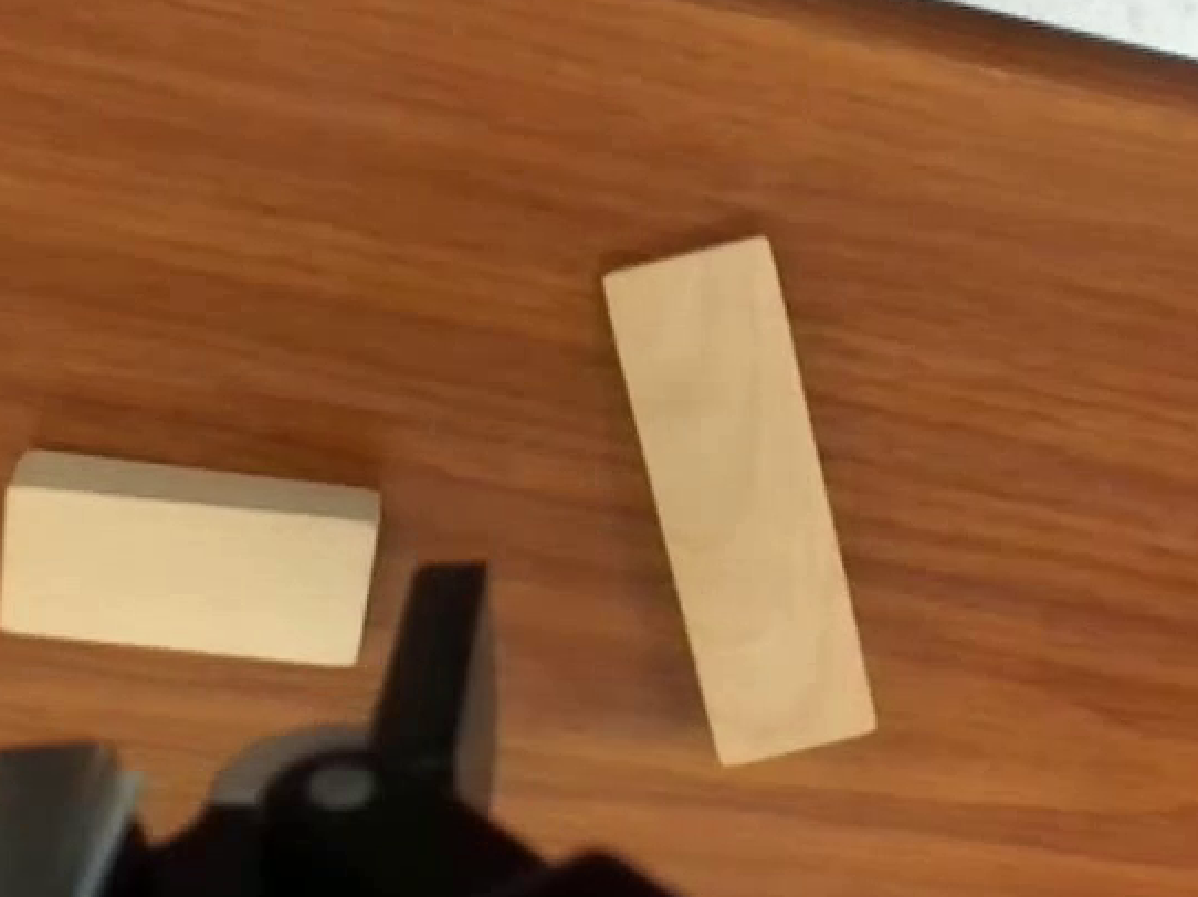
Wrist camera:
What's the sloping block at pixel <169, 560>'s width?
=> 30 millimetres
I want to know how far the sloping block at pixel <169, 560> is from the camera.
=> 272 millimetres
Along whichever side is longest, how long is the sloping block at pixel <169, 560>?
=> 60 millimetres
